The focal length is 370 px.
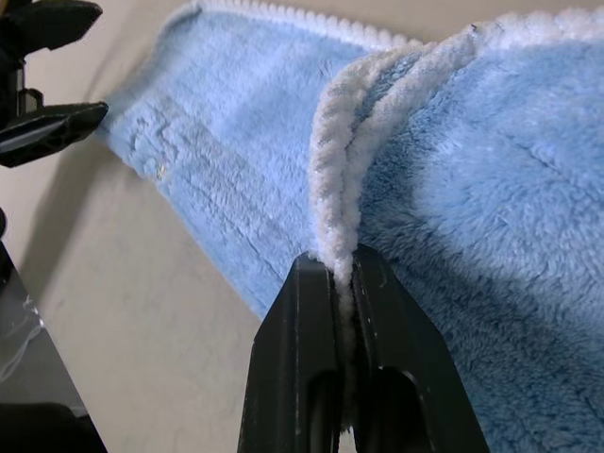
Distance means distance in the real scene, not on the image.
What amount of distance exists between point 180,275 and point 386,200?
0.384 ft

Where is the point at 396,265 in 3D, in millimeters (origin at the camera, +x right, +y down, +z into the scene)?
(24, 10, 90)

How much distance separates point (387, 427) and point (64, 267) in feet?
0.852

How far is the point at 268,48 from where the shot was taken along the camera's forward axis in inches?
6.06

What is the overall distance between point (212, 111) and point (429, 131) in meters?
0.100

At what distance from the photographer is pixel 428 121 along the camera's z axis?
0.093 metres

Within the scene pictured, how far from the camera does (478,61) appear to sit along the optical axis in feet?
0.300

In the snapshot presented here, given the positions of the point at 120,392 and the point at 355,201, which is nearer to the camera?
the point at 355,201

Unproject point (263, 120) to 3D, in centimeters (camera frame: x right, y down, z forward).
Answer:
(-1.3, -3.9, 13.9)

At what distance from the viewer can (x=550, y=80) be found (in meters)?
0.081

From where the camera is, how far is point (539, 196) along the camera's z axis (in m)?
0.077

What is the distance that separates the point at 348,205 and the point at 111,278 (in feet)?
0.589

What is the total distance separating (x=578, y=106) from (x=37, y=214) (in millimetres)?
344

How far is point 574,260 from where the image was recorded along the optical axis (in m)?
0.072

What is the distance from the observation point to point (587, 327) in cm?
7.0

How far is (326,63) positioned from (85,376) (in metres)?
0.213

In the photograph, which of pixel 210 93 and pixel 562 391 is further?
pixel 210 93

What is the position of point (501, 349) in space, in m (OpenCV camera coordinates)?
(0.043, 0.026, 0.078)

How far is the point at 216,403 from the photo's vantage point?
151mm

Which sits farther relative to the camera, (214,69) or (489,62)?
(214,69)

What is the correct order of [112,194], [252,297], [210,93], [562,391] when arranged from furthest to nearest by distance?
[112,194] > [210,93] > [252,297] > [562,391]

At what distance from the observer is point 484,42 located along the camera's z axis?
90 millimetres

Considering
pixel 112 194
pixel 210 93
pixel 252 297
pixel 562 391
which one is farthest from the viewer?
pixel 112 194
